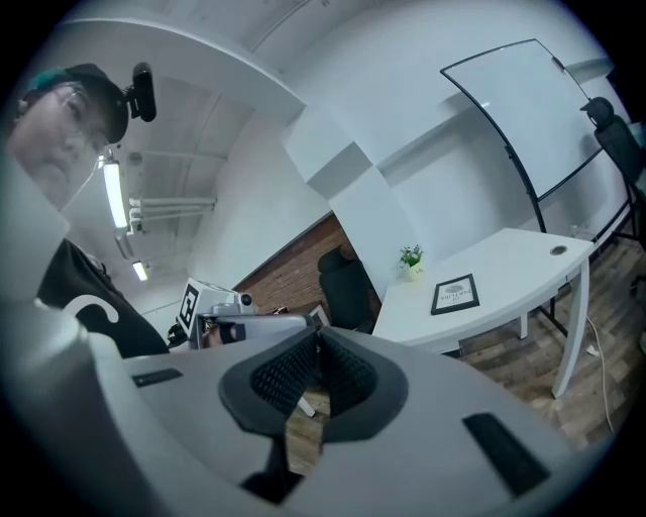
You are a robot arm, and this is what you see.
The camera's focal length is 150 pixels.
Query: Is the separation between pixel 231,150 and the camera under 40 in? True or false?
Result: False.
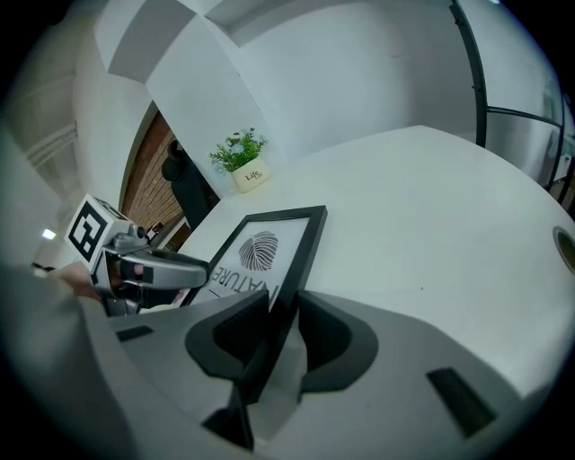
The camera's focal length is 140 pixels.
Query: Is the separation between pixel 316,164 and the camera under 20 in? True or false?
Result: True.
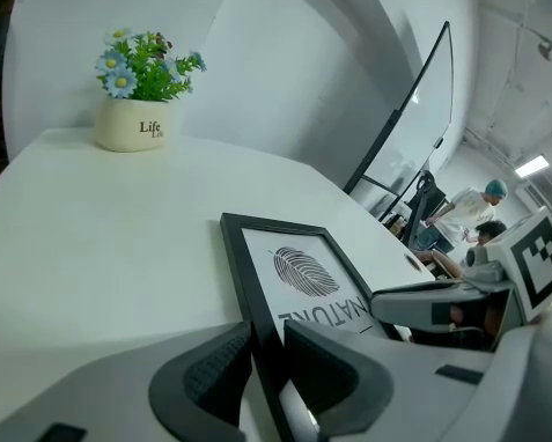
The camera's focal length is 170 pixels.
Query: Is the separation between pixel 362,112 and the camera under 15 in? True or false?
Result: False.
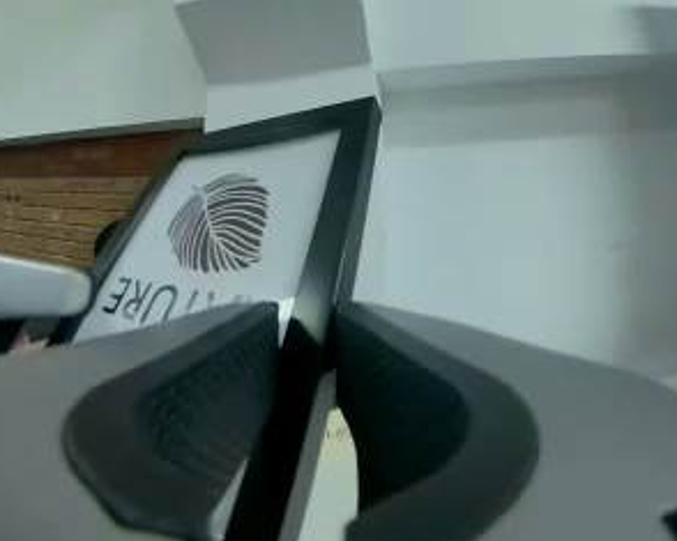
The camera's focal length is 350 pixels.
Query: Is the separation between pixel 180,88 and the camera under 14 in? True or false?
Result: False.
